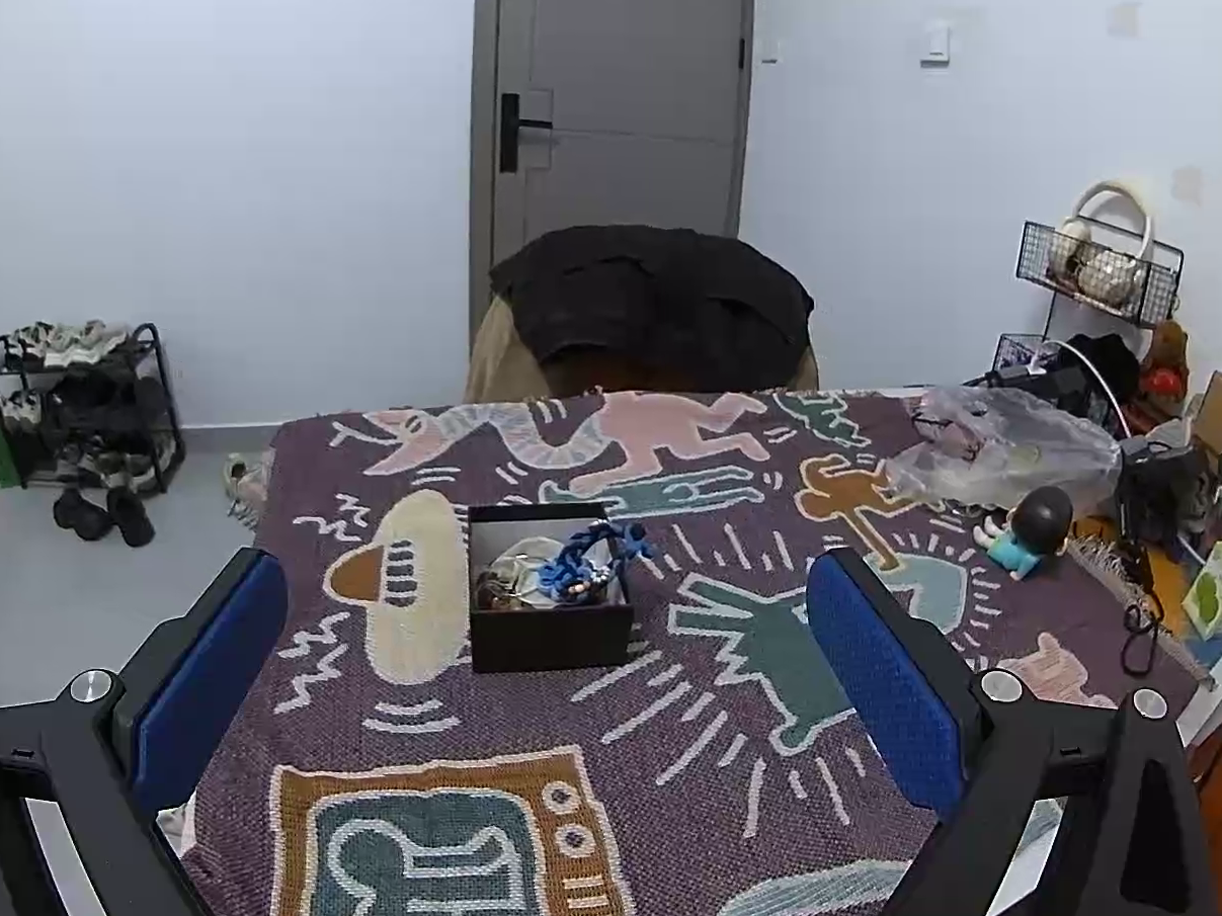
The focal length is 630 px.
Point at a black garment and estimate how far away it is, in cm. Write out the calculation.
Pixel: (703, 308)
Edge pixels: (491, 275), (807, 330)
Apparent span = √((807 - 491)² + (330 - 275)²) = 321 px
True span ≈ 49.0 cm
Depth = focal length · true span / apparent span = 630 · 49.0 / 321 = 96.2 cm
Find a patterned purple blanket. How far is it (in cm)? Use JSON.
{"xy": [691, 810], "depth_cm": 28.2}
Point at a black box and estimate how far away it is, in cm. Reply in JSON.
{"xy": [563, 637], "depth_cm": 37.2}
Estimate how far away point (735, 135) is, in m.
1.88
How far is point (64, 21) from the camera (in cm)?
125.2
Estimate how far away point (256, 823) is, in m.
0.24
